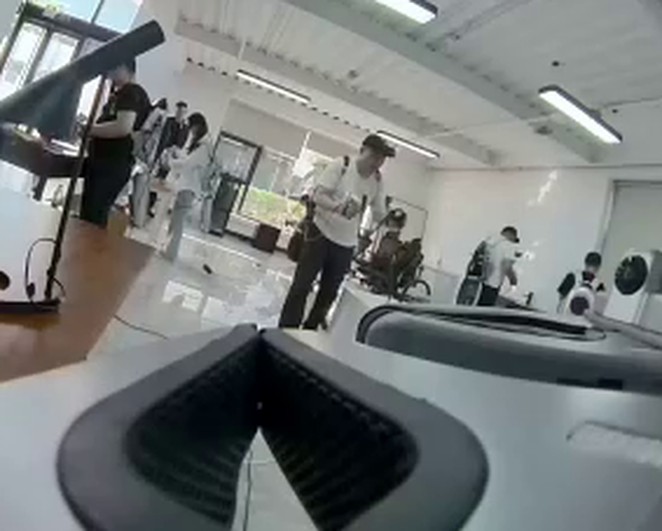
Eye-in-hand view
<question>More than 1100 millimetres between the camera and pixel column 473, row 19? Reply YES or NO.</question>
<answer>YES</answer>
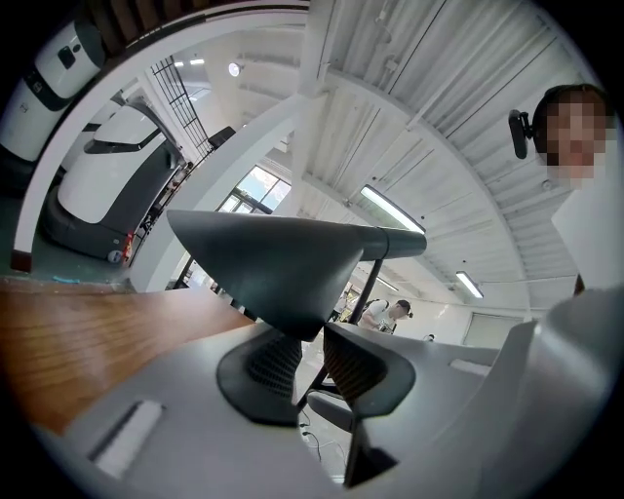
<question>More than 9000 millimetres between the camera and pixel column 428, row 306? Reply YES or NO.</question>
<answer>NO</answer>
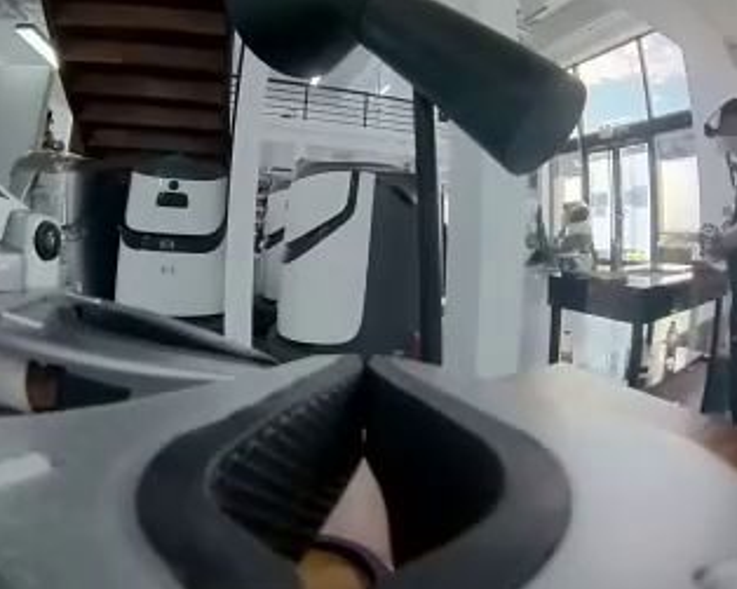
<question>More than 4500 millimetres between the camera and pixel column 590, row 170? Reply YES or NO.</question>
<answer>YES</answer>
